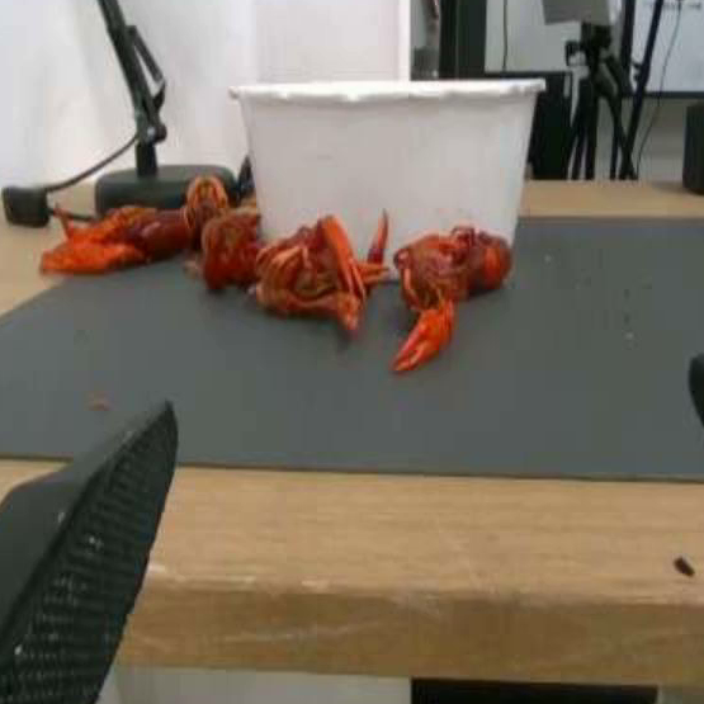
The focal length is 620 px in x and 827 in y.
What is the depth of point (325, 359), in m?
0.290
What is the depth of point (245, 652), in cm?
17.0
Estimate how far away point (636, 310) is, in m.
0.343
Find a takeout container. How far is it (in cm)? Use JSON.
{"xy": [426, 151], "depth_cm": 35.8}
